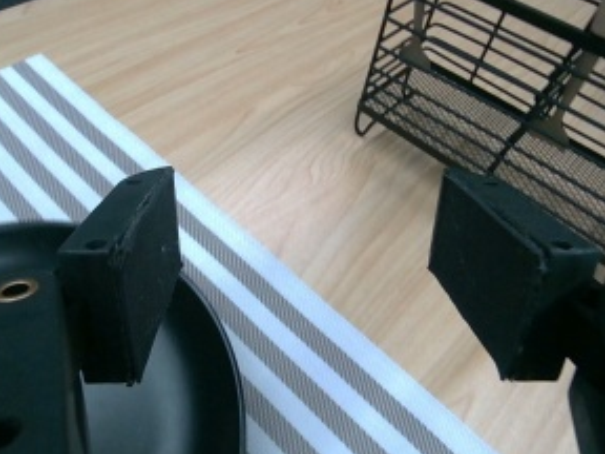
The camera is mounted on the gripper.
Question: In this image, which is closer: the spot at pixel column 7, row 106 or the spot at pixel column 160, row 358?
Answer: The spot at pixel column 160, row 358.

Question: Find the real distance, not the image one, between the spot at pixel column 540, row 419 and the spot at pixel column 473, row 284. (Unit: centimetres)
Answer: 17.9 centimeters.

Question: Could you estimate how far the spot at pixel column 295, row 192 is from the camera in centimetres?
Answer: 29.9 centimeters.

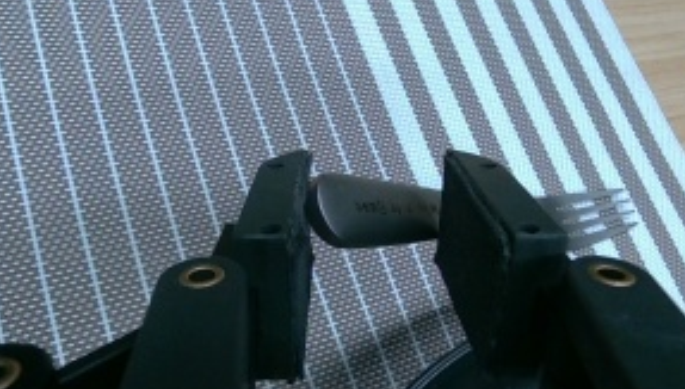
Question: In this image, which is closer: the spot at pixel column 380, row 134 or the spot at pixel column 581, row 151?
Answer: The spot at pixel column 380, row 134.

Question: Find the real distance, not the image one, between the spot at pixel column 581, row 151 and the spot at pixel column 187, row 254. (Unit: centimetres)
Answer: 17.3 centimeters.

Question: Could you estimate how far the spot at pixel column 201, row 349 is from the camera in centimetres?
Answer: 6.2 centimeters.

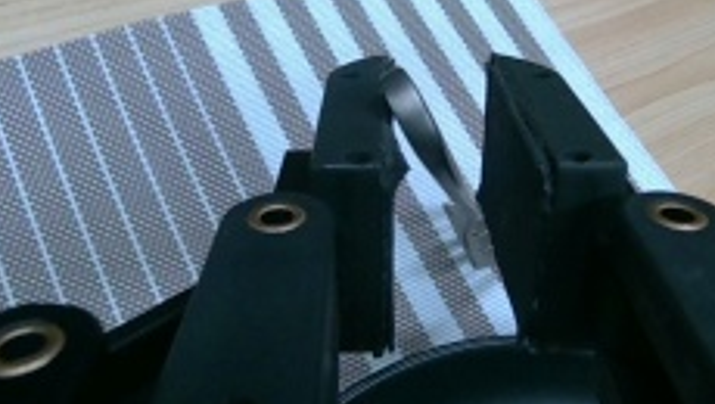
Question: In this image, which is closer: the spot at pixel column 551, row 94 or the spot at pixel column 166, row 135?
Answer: The spot at pixel column 551, row 94.

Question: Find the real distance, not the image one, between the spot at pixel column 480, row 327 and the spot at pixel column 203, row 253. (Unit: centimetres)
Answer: 9.7 centimeters.

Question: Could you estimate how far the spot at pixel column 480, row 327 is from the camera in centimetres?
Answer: 23.5 centimeters.

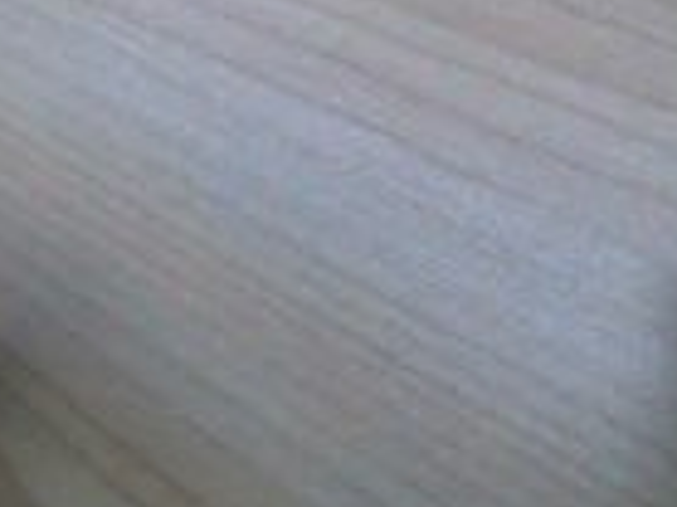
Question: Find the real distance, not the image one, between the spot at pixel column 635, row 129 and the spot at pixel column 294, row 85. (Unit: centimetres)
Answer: 3.8 centimeters.

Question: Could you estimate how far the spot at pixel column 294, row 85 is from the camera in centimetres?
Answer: 11.9 centimeters.

